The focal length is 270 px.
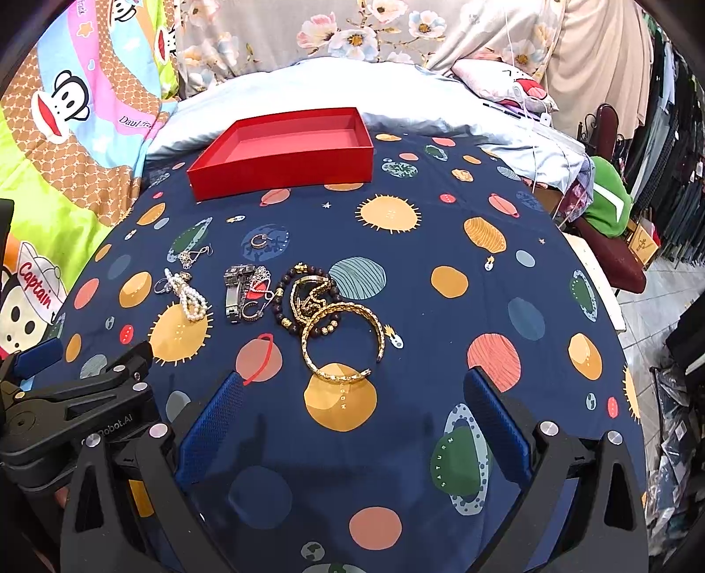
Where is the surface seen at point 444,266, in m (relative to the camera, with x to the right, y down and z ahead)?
(0.082, -0.028, 0.239)

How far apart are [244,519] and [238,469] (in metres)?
0.035

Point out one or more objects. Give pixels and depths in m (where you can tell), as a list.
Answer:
- pale blue sheet (308, 83): 0.707 m
- pearl bracelet (187, 295)
- dark bead bracelet (304, 299)
- silver watch (236, 290): 0.206 m
- small hoop (260, 240)
- empty red box (287, 150)

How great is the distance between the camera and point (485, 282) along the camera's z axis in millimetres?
228

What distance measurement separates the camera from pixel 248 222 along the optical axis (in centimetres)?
27.7

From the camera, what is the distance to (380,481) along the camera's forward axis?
13.4 cm

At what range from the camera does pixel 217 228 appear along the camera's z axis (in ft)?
0.896

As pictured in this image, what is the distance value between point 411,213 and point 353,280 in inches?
4.56

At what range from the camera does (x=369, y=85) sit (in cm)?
68.8

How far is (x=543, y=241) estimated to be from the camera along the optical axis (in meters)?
0.271

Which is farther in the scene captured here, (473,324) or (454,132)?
(454,132)

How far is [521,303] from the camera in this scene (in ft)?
0.700

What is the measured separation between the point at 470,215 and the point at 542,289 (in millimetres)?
120

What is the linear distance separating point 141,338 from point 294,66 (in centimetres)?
126.4

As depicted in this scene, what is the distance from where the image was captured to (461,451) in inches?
5.60

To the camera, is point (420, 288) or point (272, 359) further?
point (420, 288)

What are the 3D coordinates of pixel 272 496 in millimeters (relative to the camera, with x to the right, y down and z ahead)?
(-48, 119, 125)

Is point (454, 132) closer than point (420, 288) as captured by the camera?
No
